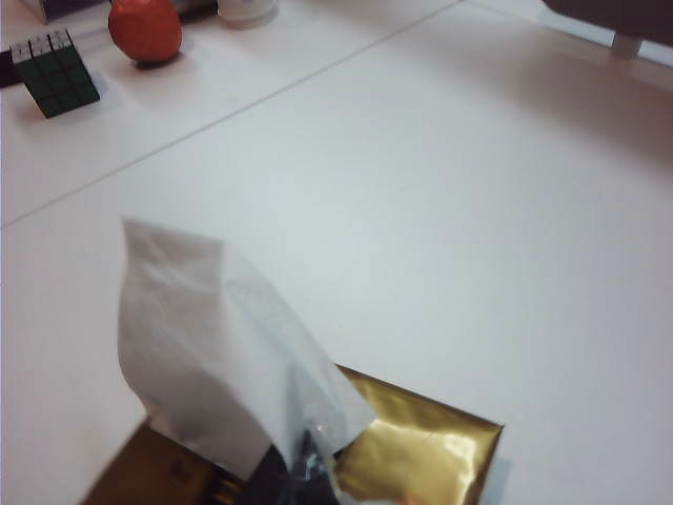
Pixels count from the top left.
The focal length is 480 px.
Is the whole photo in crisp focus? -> No, the image is somewhat soft and blurry, especially toward the bottom.
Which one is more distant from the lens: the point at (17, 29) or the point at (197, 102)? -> The point at (17, 29).
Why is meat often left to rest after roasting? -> Resting lets the juices settle so that less is lost when the meat is cut.
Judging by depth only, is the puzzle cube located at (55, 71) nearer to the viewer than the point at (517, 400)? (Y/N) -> N.
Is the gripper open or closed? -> It appears to be closed on a thin white sheet, though the jaws are hard to see clearly.
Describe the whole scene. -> A thin white sheet, like a tissue or a piece of paper, stands up above a shiny gold, box-like object at the bottom of the view. Behind it is a broad white surface crossed by a thin seam. A puzzle cube, a round red-orange object and part of a white object sit near the top left, and a dark object is partly visible at the top right.
